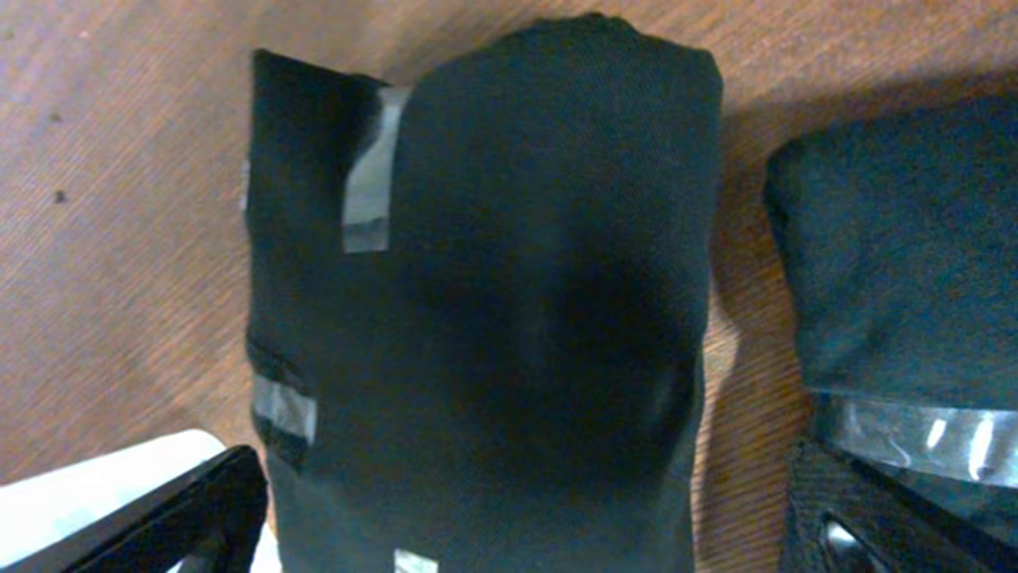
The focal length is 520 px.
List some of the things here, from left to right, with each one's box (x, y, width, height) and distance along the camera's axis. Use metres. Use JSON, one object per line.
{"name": "folded black cloth", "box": [247, 16, 474, 557], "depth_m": 0.121}
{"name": "folded black cloth", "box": [765, 99, 253, 310], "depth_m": 0.111}

